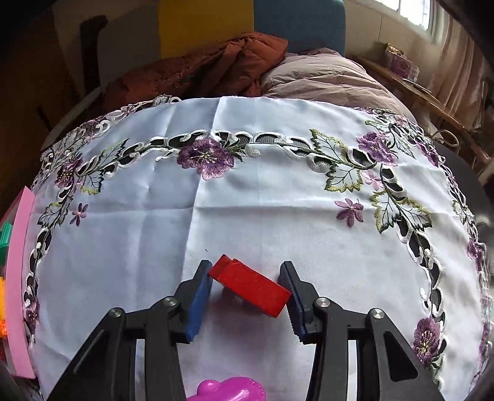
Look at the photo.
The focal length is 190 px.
The red block measures 15 mm across.
